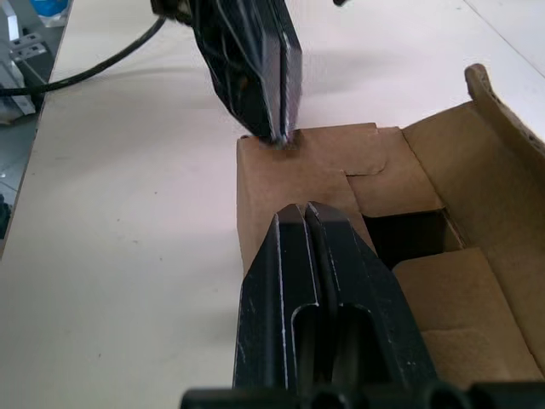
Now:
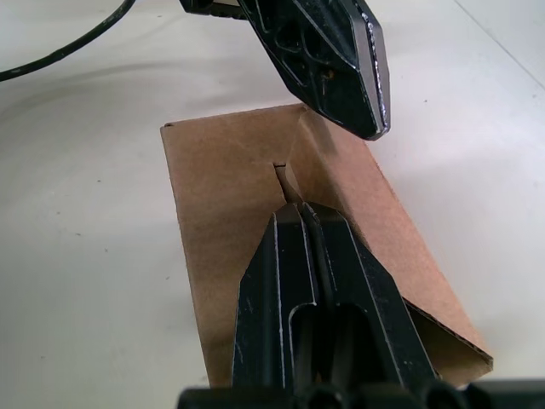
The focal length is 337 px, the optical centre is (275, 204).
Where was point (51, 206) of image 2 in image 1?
[112, 214]
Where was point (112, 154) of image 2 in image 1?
[169, 169]
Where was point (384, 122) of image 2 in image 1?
moved
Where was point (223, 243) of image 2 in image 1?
hidden
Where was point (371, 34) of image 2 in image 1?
moved
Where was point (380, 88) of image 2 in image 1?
moved
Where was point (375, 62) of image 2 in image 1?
moved
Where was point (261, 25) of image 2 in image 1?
moved
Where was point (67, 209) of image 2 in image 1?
[126, 217]
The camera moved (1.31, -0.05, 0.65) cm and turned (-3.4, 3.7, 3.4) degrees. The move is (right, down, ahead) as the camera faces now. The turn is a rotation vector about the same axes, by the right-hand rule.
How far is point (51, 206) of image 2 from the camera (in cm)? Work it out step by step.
Match in image 1: (112, 214)
Lens distortion: small
Without the rotation = (112, 214) rotated by (3.4, -3.7, -3.4) degrees = (85, 205)
Shift in x = 85 - 51 = 34 px
Pixels from centre = 85 - 275 = -190 px
Depth = (focal length · move right - pixels from centre · move ahead) / shift = (337 · 1.31 - (-190) · 0.65) / 34 = (441.47 - (-123.5)) / 34 = 564.97 / 34 = 16.6 cm
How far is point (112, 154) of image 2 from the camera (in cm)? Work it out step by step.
Match in image 1: (169, 169)
Lens distortion: small
Without the rotation = (169, 169) rotated by (3.4, -3.7, -3.4) degrees = (141, 155)
Shift in x = 141 - 112 = 29 px
Pixels from centre = 141 - 275 = -134 px
Depth = (focal length · move right - pixels from centre · move ahead) / shift = (337 · 1.31 - (-134) · 0.65) / 29 = (441.47 - (-87.1)) / 29 = 528.57 / 29 = 18.2 cm
